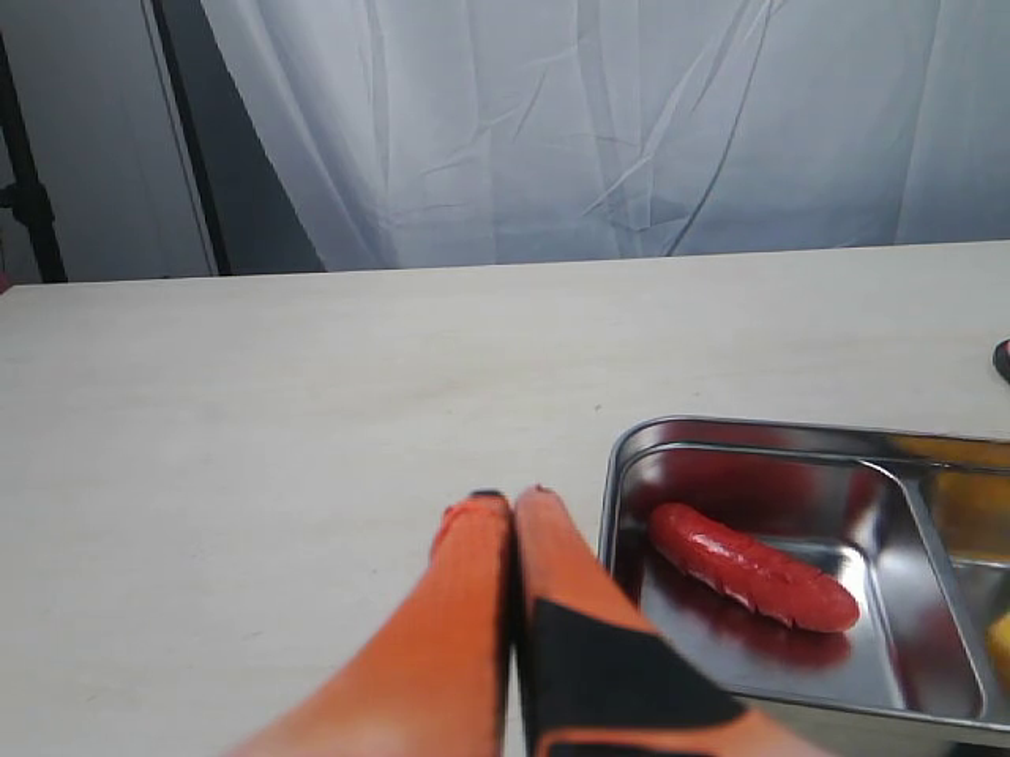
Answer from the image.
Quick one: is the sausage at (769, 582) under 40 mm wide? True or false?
True
